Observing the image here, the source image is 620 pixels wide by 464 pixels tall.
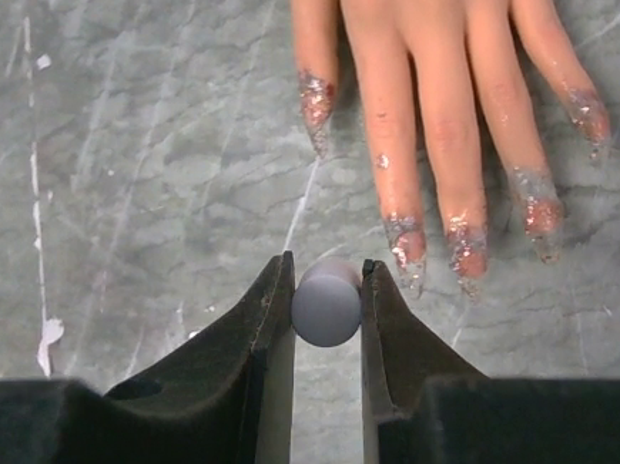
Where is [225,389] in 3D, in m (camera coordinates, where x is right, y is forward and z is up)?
(-0.010, 0.074, -0.018)

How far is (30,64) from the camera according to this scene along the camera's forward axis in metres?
0.288

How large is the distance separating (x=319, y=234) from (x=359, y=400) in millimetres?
69

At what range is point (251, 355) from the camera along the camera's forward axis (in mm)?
89

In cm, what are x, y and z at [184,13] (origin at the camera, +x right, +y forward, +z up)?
(-5.2, 25.4, 9.1)

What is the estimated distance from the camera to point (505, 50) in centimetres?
19.3

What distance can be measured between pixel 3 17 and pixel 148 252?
130 mm

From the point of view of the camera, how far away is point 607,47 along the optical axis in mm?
197

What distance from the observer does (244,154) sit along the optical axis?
0.254 m

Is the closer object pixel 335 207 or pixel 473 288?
pixel 473 288

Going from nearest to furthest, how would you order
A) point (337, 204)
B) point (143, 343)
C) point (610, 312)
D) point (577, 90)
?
1. point (577, 90)
2. point (610, 312)
3. point (337, 204)
4. point (143, 343)

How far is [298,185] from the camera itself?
0.248 m

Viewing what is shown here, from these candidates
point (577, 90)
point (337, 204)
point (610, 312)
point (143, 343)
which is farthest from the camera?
point (143, 343)

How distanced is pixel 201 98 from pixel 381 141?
9.0 centimetres

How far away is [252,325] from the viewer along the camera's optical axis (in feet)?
0.333

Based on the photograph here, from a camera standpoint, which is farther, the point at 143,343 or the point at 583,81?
the point at 143,343

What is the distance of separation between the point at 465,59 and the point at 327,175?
72 mm

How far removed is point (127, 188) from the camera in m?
0.279

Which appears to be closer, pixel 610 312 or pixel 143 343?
pixel 610 312

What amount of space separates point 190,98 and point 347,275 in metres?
0.153

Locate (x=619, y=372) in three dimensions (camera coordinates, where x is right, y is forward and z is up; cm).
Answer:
(10.9, 21.4, -4.9)

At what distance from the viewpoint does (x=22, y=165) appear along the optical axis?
299mm

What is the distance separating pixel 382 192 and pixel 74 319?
0.173 meters
